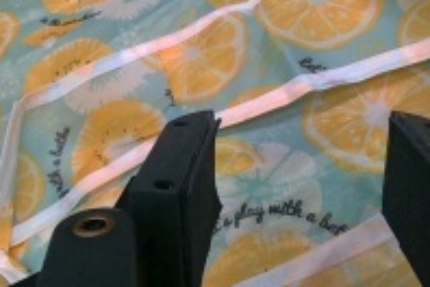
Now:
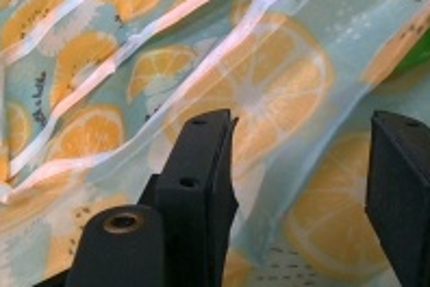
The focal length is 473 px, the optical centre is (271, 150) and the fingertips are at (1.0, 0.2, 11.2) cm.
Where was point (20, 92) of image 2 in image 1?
[36, 143]
